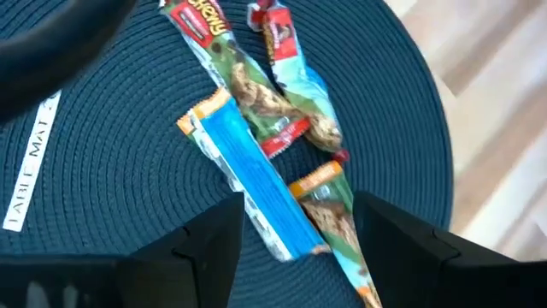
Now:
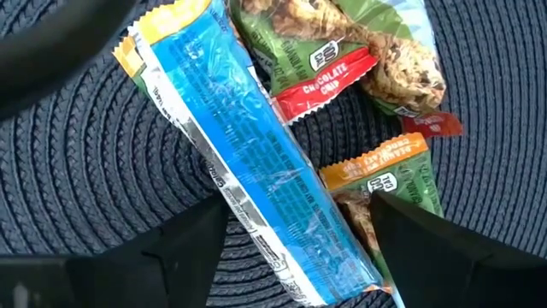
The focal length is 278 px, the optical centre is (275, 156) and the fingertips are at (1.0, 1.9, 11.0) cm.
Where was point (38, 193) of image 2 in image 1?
[134, 205]
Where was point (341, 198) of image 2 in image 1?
[301, 201]
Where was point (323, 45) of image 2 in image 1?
[280, 119]
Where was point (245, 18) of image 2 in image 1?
[241, 108]
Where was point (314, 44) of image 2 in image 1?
[276, 118]
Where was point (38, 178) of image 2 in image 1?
[134, 197]
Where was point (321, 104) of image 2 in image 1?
[283, 148]
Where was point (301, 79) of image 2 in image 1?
[271, 136]
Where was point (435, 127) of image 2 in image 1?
[343, 157]
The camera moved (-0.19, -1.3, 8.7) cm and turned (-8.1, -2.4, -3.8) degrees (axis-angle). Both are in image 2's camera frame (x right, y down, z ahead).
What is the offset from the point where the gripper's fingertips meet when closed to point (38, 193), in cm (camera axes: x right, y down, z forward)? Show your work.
In image 1: (134, 205)
Lens distortion: small
With the camera's turn undone = (134, 205) rotated by (8.1, 2.4, 3.8) degrees = (148, 156)
Disparity in x = 148 − 38 = 110 px
Pixels from centre = 148 − 275 = -127 px
Depth = (focal length × move right − pixels from centre × move ahead) ÷ disparity = (278 × (-0.19) − (-127) × 8.7) ÷ 110 = (-52.82 − (-1104.9)) ÷ 110 = 1052.08 ÷ 110 = 9.6 cm
Right of the camera ≈ -8.3 cm
Down from the camera ≈ 1.3 cm
From the fingertips = (right, down, depth) − fingertips = (-8.3, 1.3, 9.6) − (1.0, 1.9, 11.0) = (-9.3, -0.6, -1.4) cm
Between the fingers? no
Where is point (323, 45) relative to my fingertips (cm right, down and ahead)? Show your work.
In image 1: (280, 119)
Lens distortion: small
With the camera's turn undone = (280, 119) rotated by (8.1, 2.4, 3.8) degrees = (296, 79)
Disparity in y = 79 − 45 = 34 px
Pixels from centre = 79 − 156 = -77 px
Depth = (focal length × move down − pixels from centre × move ahead) ÷ disparity = (278 × (-1.3) − (-77) × 8.7) ÷ 34 = (-361.4 − (-669.9)) ÷ 34 = 308.5 ÷ 34 = 9.1 cm
Right of the camera = (x − centre x) × depth ÷ focal length = (323 − 275) × 9.1 ÷ 278 = 1.6 cm
Down from the camera = (y − centre y) × depth ÷ focal length = (45 − 156) × 9.1 ÷ 278 = -3.6 cm
From the fingertips = (right, down, depth) − fingertips = (1.6, -3.6, 9.1) − (1.0, 1.9, 11.0) = (0.6, -5.5, -1.9) cm
Between the fingers? no
